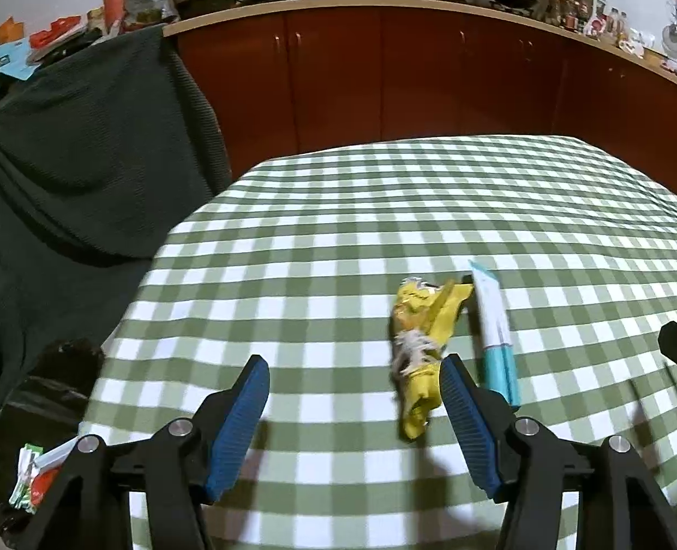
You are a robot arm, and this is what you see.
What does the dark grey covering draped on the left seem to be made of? Woven or knitted fabric
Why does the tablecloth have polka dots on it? It doesn't; it has a checked pattern.
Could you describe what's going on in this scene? Two black gripper arms with blue pads reach over a table covered with a checked cloth. A crumpled yellow item and a slim white and blue packet lie on the table. Behind it are reddish-brown cabinets under a cluttered curved countertop, with a dark cloth draped on the left.
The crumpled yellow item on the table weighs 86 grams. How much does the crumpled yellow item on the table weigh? The crumpled yellow item weighs 86 grams.
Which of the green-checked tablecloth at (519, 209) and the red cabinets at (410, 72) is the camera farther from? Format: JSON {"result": "red cabinets"}
